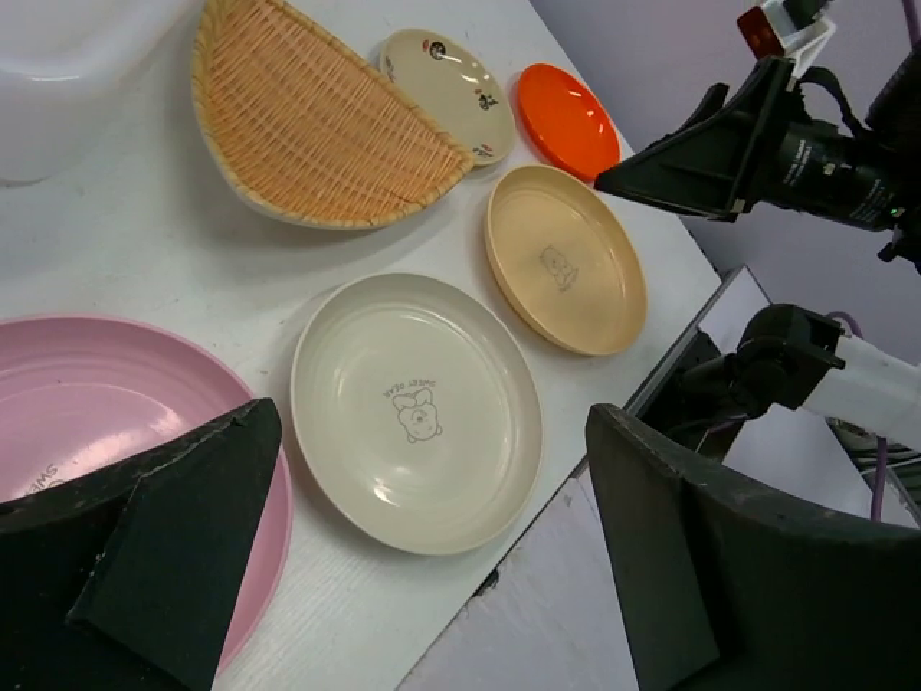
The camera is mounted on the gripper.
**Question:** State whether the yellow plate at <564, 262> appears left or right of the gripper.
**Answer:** For the yellow plate at <564, 262>, it's right.

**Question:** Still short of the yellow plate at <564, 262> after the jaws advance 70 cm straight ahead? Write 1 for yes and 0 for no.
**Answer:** 0

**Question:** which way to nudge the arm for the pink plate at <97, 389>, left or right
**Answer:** I'd say left.

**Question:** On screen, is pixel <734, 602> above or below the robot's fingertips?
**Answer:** In the shot, pixel <734, 602> is below the robot's fingertips.

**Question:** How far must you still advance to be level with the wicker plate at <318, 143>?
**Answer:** 0.319 m.

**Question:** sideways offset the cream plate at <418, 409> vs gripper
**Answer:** Estimate: 0.018 m to the left.

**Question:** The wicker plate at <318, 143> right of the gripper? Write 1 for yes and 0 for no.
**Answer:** 0

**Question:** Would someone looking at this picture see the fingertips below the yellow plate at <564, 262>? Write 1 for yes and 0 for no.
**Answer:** 1.

